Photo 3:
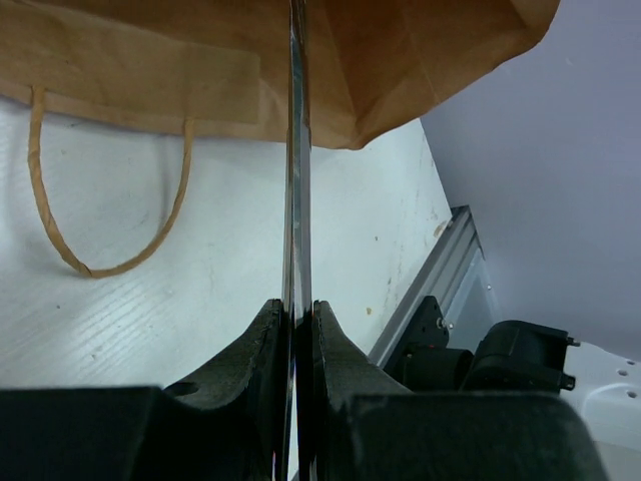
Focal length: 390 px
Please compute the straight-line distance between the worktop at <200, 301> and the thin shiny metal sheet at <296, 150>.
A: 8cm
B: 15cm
B
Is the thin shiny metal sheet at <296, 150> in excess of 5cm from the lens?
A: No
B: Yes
B
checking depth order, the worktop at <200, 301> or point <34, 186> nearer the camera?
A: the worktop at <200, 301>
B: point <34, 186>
B
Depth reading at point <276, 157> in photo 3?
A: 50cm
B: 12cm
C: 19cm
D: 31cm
D
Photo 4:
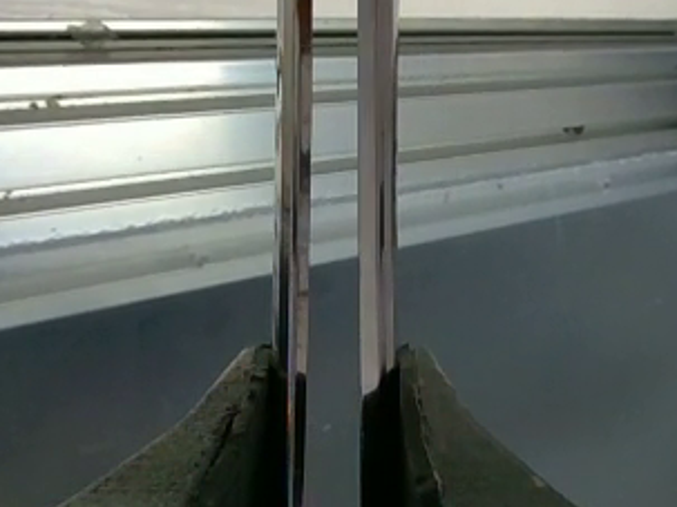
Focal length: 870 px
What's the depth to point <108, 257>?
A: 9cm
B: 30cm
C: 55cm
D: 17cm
B
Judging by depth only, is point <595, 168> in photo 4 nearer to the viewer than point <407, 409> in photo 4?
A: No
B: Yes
A
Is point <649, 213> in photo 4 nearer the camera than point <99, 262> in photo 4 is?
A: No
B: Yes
A
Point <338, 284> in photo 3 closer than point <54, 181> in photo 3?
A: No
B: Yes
A
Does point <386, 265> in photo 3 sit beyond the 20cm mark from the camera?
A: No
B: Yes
B
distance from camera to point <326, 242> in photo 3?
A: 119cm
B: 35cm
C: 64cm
B
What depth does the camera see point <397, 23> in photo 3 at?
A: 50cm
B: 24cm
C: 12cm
B
